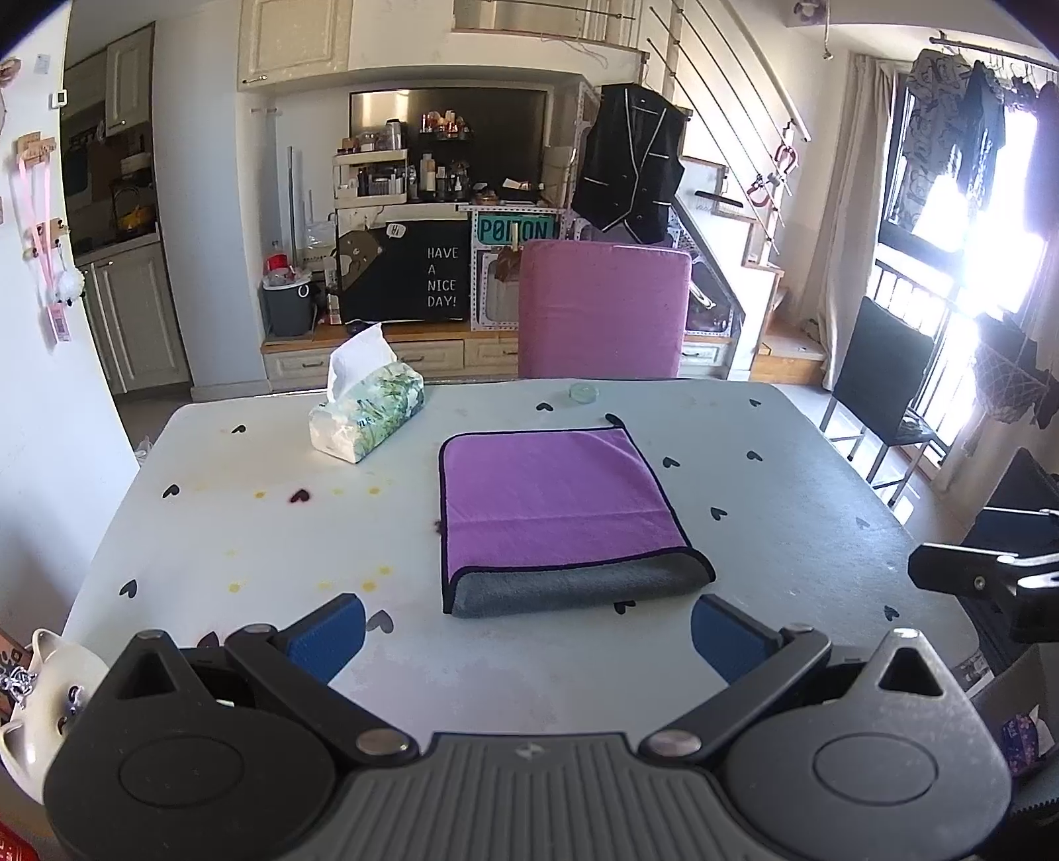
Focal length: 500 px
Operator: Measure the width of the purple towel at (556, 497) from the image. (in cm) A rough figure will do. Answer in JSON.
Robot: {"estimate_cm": 30}
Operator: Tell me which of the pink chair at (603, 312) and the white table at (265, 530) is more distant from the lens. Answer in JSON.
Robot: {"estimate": "pink chair"}
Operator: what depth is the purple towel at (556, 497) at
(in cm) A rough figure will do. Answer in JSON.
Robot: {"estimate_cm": 63}
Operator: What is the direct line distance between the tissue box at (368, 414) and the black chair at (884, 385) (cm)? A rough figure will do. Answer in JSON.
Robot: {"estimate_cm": 182}
